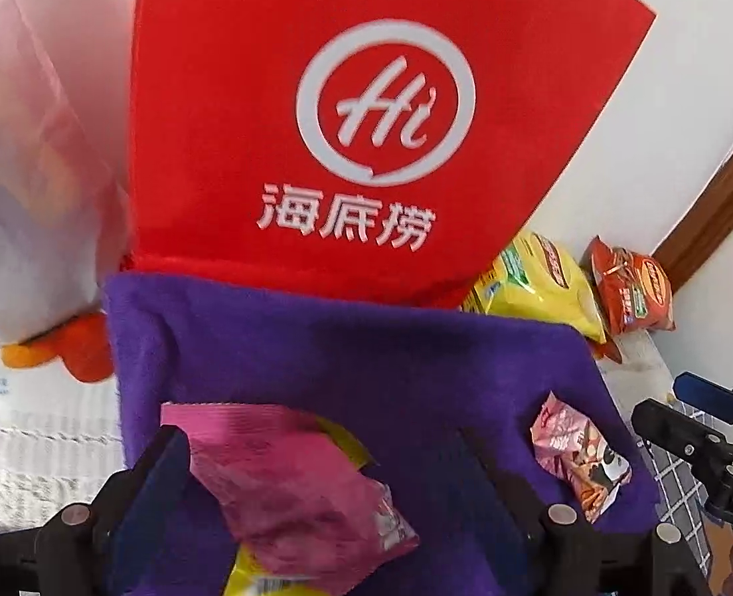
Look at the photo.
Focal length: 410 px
**Question:** Compute the norm of the vector from pixel (421, 131) to pixel (95, 372). Report lengths in metres. No need to be exact.
**Answer:** 0.22

**Question:** Let me know whether pixel (126, 412) is farther from the camera than 0.081 m. (Y/N)
**Answer:** Y.

**Question:** Estimate the camera's range to pixel (475, 156). Report lengths in metres. No need to be exact.
**Answer:** 0.20

